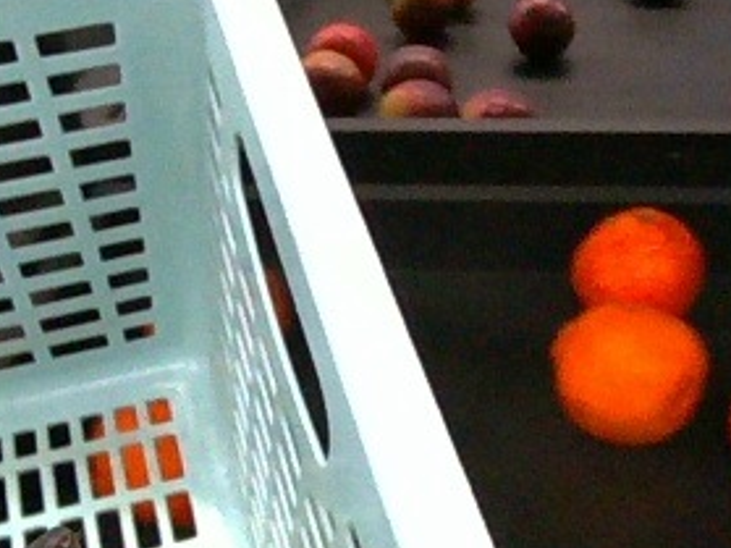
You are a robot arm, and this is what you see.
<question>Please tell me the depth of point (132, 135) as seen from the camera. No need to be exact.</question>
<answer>The camera sees point (132, 135) at a depth of 37 centimetres.</answer>
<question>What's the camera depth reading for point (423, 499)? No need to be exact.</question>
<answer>The distance from the camera to point (423, 499) is 20 centimetres.</answer>
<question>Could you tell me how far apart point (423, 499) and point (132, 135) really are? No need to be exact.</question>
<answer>The Euclidean distance from point (423, 499) to point (132, 135) measures 21 centimetres.</answer>
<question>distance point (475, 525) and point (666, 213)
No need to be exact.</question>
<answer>A straight line from point (475, 525) to point (666, 213) would be 61 centimetres long.</answer>
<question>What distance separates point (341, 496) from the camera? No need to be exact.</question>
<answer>The range from the camera to point (341, 496) is 24 centimetres.</answer>
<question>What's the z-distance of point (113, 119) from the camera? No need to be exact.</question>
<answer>The z-distance from the camera to point (113, 119) is 38 centimetres.</answer>
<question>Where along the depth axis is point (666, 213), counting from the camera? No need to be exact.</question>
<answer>Along the camera's viewing axis, point (666, 213) is 76 centimetres out.</answer>
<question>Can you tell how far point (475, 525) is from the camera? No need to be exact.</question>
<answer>The depth of point (475, 525) is 20 centimetres.</answer>
